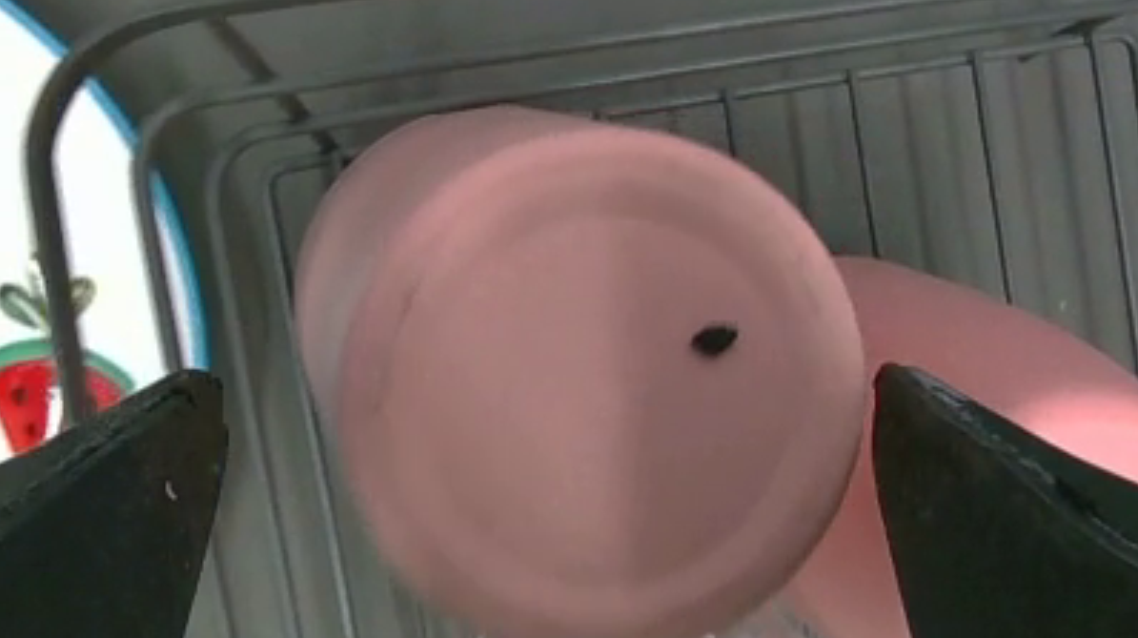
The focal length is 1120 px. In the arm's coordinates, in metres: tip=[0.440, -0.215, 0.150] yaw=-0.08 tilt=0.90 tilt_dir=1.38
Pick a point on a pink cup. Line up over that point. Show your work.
Pink cup: at (581, 336)
Going straight down, the gripper lands at: (542, 397)
Gap right in the image ≈ 0.001 m
Gap up in the image ≈ 0.010 m
Image right, in the arm's axes = (cos(yaw), sin(yaw)) = (cos(-0.08), sin(-0.08)) = (0.997, -0.080)
Image up, in the arm's axes = (-sin(yaw), cos(yaw)) = (0.080, 0.997)
Move = gap right × image right + gap up × image up = 0.001 × (0.997, -0.080) + 0.010 × (0.080, 0.997) = (0.002, 0.010) m
Goal = tip + move = (0.440, -0.215) + (0.002, 0.010) = (0.442, -0.205) m
Distance to move = √(0.002² + 0.010²) = 0.010 m
Already lined up (within 0.02 m)? 0.010 < 0.02, so yes
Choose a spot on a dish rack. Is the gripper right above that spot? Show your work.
Dish rack: at (1065, 121)
Going straight down, the gripper lands at: (542, 397)
Gap right in the image ≈ 0.152 m
Gap up in the image ≈ 0.056 m
Image right, in the arm's axes = (cos(yaw), sin(yaw)) = (cos(-0.08), sin(-0.08)) = (0.997, -0.080)
Image up, in the arm's axes = (-sin(yaw), cos(yaw)) = (0.080, 0.997)
Move = gap right × image right + gap up × image up = 0.152 × (0.997, -0.080) + 0.056 × (0.080, 0.997) = (0.156, 0.044) m
Goal = tip + move = (0.440, -0.215) + (0.156, 0.044) = (0.596, -0.171) m
Distance to move = √(0.156² + 0.044²) = 0.162 m
Lined up (within 0.02 m)? 0.162 ≥ 0.02, so no
